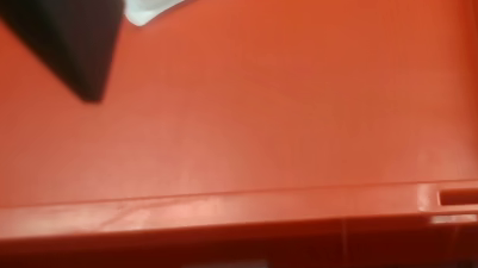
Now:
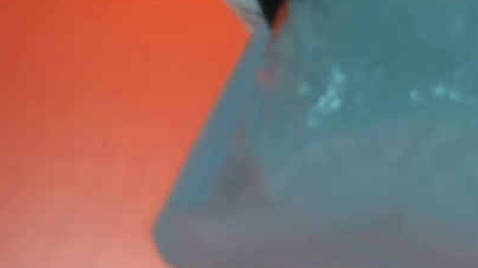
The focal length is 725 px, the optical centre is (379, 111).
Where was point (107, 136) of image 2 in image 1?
[171, 41]
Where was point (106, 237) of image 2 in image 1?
[185, 113]
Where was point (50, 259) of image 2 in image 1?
[147, 132]
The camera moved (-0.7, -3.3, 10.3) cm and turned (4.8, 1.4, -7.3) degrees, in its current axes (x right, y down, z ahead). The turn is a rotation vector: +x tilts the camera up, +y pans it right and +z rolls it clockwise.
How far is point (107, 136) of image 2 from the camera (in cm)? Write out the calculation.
Same point in image 1: (171, 41)
Lens distortion: small
With the camera's turn undone = (171, 41) rotated by (-4.8, -1.4, 7.3) degrees = (160, 75)
Shift in y = 75 - 136 = -61 px
Pixels from centre = 75 - 111 = -36 px
Depth = (focal length × move down - pixels from centre × move ahead) / shift = (725 × (-3.3) - (-36) × 10.3) / (-61) = (-2392.5 - (-370.8)) / (-61) = -2021.7 / (-61) = 33.1 cm
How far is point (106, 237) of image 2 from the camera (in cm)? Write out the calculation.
Same point in image 1: (185, 113)
Lens distortion: small
With the camera's turn undone = (185, 113) rotated by (-4.8, -1.4, 7.3) degrees = (163, 148)
Shift in y = 148 - 237 = -89 px
Pixels from centre = 148 - 111 = 37 px
Depth = (focal length × move down - pixels from centre × move ahead) / shift = (725 × (-3.3) - 37 × 10.3) / (-89) = (-2392.5 - 381.1) / (-89) = -2773.6 / (-89) = 31.2 cm
